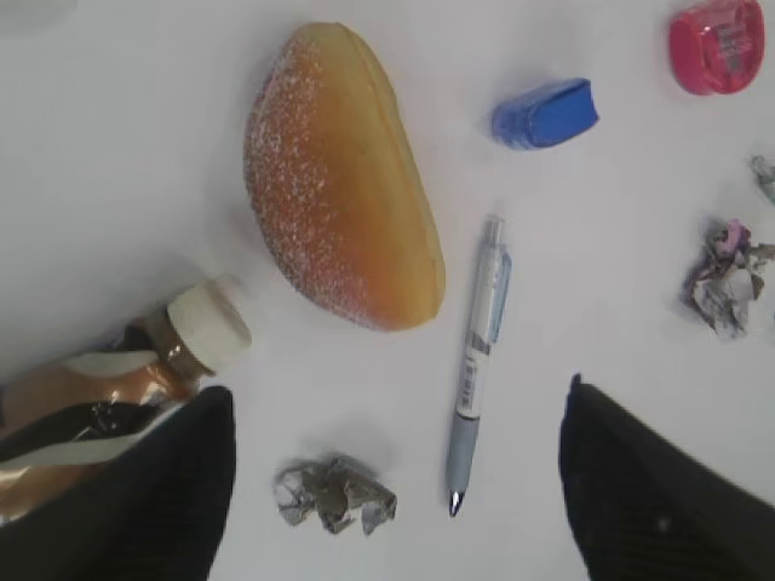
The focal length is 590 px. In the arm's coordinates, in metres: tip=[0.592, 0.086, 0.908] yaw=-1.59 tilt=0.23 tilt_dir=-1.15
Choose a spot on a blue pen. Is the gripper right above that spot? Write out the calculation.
Blue pen: pixel (493, 272)
Spot straight below the gripper: (340, 294)
Error right in the image: about 0.076 m
Error up in the image: about -0.010 m (measured in the arm's xy plane; from this camera angle, the point appears above the landing spot)
Image right, in the arm's axes = (cos(yaw), sin(yaw)) = (cos(-1.59), sin(-1.59)) = (-0.019, -1.000)
Image up, in the arm's axes = (-sin(yaw), cos(yaw)) = (1.000, -0.019)
Move = error right * image right + error up * image up = 0.076 * (-0.019, -1.000) + (-0.010) * (1.000, -0.019) = (-0.011, -0.076) m
Goal = tip + move = (0.592, 0.086) + (-0.011, -0.076) = (0.581, 0.010) m
Distance to move = sqrt((-0.011)^2 + (-0.076)^2) = 0.077 m
Lined up (within 0.02 m)? 0.077 >= 0.02, so no
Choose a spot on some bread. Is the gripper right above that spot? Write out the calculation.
Bread: pixel (337, 196)
Spot straight below the gripper: (340, 294)
Error right in the image: about -0.001 m
Error up in the image: about 0.034 m
Image right, in the arm's axes = (cos(yaw), sin(yaw)) = (cos(-1.59), sin(-1.59)) = (-0.019, -1.000)
Image up, in the arm's axes = (-sin(yaw), cos(yaw)) = (1.000, -0.019)
Move = error right * image right + error up * image up = -0.001 * (-0.019, -1.000) + 0.034 * (1.000, -0.019) = (0.034, 0.000) m
Goal = tip + move = (0.592, 0.086) + (0.034, 0.000) = (0.626, 0.086) m
Distance to move = sqrt(0.034^2 + 0.000^2) = 0.034 m
Lined up (within 0.02 m)? 0.034 >= 0.02, so no
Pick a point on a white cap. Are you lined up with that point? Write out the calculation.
White cap: pixel (208, 323)
Spot straight below the gripper: (340, 294)
Error right in the image: about -0.047 m
Error up in the image: about -0.015 m
Image right, in the arm's axes = (cos(yaw), sin(yaw)) = (cos(-1.59), sin(-1.59)) = (-0.019, -1.000)
Image up, in the arm's axes = (-sin(yaw), cos(yaw)) = (1.000, -0.019)
Move = error right * image right + error up * image up = -0.047 * (-0.019, -1.000) + (-0.015) * (1.000, -0.019) = (-0.014, 0.047) m
Goal = tip + move = (0.592, 0.086) + (-0.014, 0.047) = (0.578, 0.133) m
Distance to move = sqrt((-0.014)^2 + 0.047^2) = 0.049 m
Lined up (within 0.02 m)? 0.049 >= 0.02, so no
